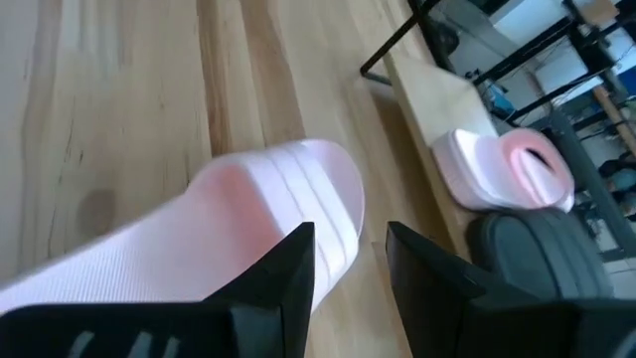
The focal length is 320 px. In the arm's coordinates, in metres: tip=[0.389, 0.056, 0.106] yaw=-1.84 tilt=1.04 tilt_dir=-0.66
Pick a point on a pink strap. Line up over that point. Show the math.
Pink strap: at (278, 215)
Where the gripper would land: (233, 298)
Gap right in the image ~ -0.004 m
Gap up in the image ~ 0.029 m
Image right, in the arm's axes = (cos(yaw), sin(yaw)) = (cos(-1.84), sin(-1.84)) = (-0.266, -0.964)
Image up, in the arm's axes = (-sin(yaw), cos(yaw)) = (0.964, -0.266)
Move = gap right * image right + gap up * image up = -0.004 * (-0.266, -0.964) + 0.029 * (0.964, -0.266) = (0.029, -0.004) m
Target = tip + move = (0.389, 0.056) + (0.029, -0.004) = (0.418, 0.052) m
Length of the move = sqrt(0.029**2 + (-0.004)**2) = 0.029 m
Already lined up (within 0.02 m)? 0.029 >= 0.02, so no
